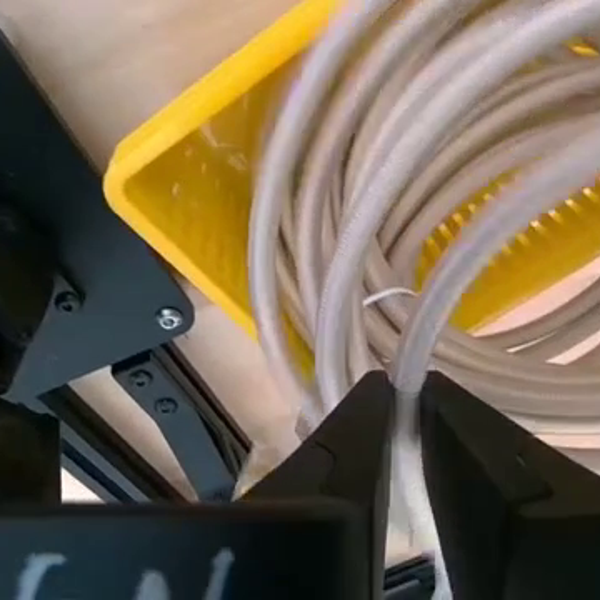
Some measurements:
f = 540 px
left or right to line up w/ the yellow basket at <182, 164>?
left
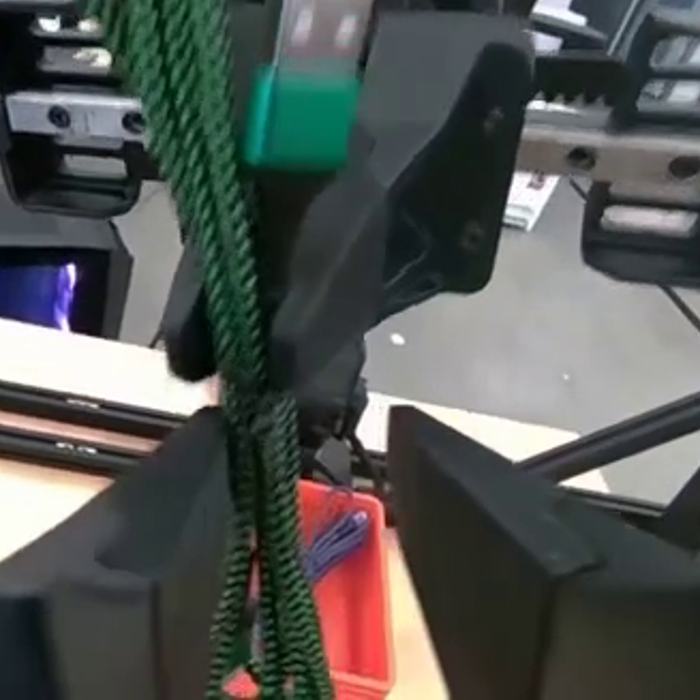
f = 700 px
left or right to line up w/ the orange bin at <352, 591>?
right
